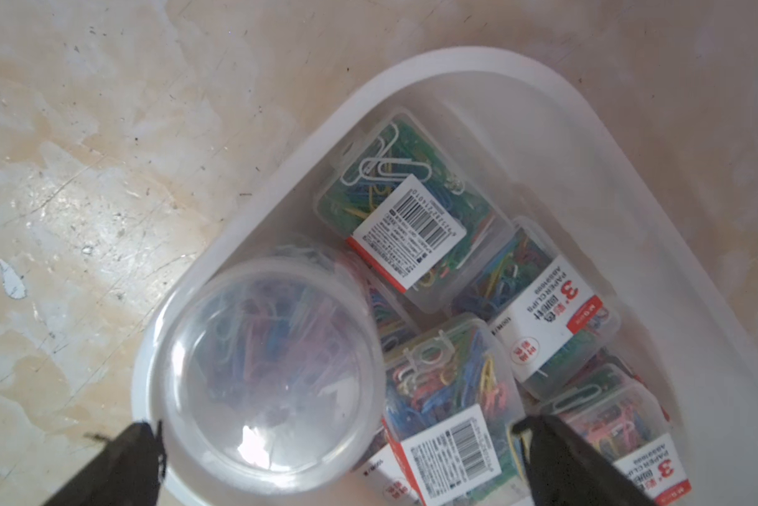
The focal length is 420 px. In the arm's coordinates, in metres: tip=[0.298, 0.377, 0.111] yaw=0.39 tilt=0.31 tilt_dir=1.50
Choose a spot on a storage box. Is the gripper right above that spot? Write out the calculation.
Storage box: at (579, 152)
Where the gripper would land: (332, 406)
Gap right in the picture ~ 0.082 m
Gap up in the picture ~ 0.062 m
Picture right, in the arm's axes = (cos(yaw), sin(yaw)) = (cos(0.39), sin(0.39)) = (0.925, 0.380)
Picture up, in the arm's axes = (-sin(yaw), cos(yaw)) = (-0.380, 0.925)
Move = gap right * picture right + gap up * picture up = 0.082 * (0.925, 0.380) + 0.062 * (-0.380, 0.925) = (0.052, 0.089) m
Target = tip + move = (0.298, 0.377) + (0.052, 0.089) = (0.350, 0.466) m
Length of the move = sqrt(0.052**2 + 0.089**2) = 0.103 m
Lined up (within 0.02 m)? 0.103 >= 0.02, so no
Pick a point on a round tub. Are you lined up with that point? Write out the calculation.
Round tub: at (269, 367)
Where the gripper would land: (332, 406)
Gap right in the picture ~ -0.016 m
Gap up in the picture ~ 0.010 m
Picture right, in the arm's axes = (cos(yaw), sin(yaw)) = (cos(0.39), sin(0.39)) = (0.925, 0.380)
Picture up, in the arm's axes = (-sin(yaw), cos(yaw)) = (-0.380, 0.925)
Move = gap right * picture right + gap up * picture up = -0.016 * (0.925, 0.380) + 0.010 * (-0.380, 0.925) = (-0.019, 0.003) m
Target = tip + move = (0.298, 0.377) + (-0.019, 0.003) = (0.279, 0.380) m
Length of the move = sqrt((-0.019)**2 + 0.003**2) = 0.019 m
Lined up (within 0.02 m)? 0.019 < 0.02, so yes
